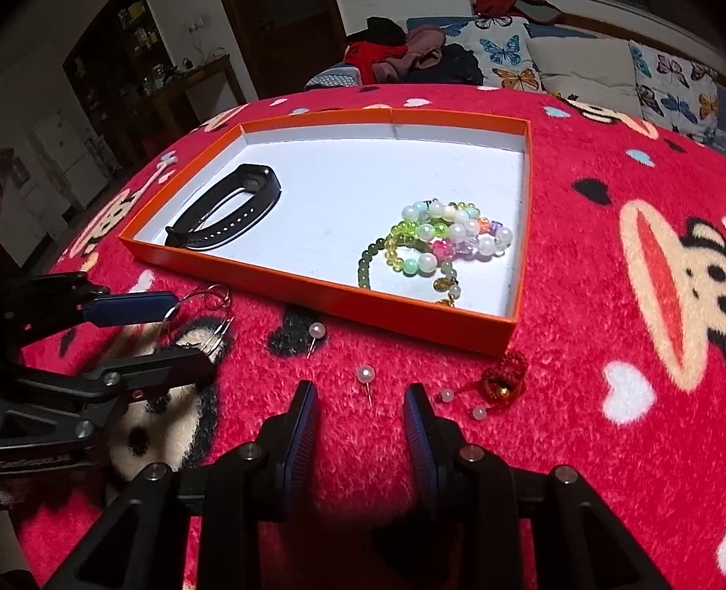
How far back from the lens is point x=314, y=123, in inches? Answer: 11 inches
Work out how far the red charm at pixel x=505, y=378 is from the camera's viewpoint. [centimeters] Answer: 11 centimeters
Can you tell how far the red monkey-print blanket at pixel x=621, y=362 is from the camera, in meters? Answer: 0.11 meters
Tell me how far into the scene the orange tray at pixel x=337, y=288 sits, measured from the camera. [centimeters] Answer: 13 centimeters
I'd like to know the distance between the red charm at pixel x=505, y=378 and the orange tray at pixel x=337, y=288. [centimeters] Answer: 8 centimeters
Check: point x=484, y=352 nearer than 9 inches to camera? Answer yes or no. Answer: Yes
